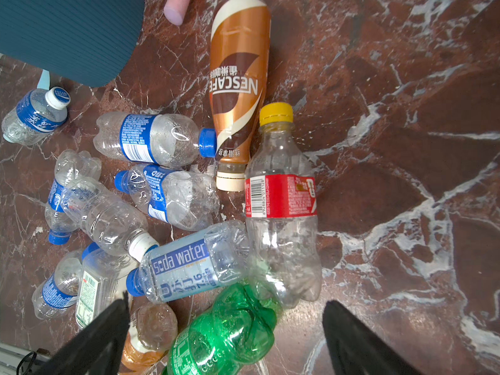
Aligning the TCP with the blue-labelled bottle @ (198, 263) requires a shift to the left.
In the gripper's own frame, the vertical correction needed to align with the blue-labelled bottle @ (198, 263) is 60 mm down.
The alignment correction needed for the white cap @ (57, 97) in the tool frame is 281 mm to the left and 57 mm up.
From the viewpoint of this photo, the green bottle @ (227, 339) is 180 mm away.
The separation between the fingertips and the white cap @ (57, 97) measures 440 mm.
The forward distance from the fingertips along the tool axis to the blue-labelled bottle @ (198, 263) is 86 mm.
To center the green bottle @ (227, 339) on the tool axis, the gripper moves 6 mm to the right and 100 mm down.
